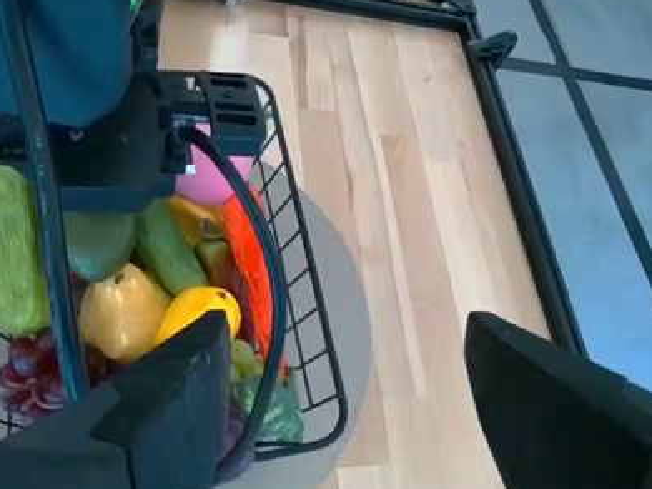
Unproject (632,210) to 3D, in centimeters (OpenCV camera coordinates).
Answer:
(115.2, -12.8, 208.6)

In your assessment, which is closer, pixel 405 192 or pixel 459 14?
pixel 405 192

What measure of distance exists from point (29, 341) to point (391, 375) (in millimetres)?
295

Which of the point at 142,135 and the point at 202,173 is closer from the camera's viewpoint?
the point at 142,135

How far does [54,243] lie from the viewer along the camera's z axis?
0.591 ft

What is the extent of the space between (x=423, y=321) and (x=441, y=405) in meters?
0.078

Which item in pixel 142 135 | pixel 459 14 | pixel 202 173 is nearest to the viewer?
pixel 142 135

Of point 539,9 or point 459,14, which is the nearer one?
point 459,14

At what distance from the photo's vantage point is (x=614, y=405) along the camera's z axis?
0.235 feet

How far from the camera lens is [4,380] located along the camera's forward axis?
0.316m

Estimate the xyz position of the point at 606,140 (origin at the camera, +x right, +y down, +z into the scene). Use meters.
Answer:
(1.132, -0.421, 2.242)

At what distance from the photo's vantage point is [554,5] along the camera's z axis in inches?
103.49

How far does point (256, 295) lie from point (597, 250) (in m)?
1.839

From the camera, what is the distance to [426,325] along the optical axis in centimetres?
51.6

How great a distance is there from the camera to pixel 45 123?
0.578ft

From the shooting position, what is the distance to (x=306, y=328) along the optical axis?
473mm

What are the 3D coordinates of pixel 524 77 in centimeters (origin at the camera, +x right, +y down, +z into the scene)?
(82.1, -69.4, 227.9)

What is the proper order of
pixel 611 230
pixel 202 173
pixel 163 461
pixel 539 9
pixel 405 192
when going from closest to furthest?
pixel 163 461
pixel 202 173
pixel 405 192
pixel 611 230
pixel 539 9

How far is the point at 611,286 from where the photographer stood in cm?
186.4

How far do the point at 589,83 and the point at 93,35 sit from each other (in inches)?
102.88

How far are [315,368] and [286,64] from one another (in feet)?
1.174

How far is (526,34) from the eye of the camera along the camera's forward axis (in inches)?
96.04

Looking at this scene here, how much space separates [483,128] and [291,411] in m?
0.473
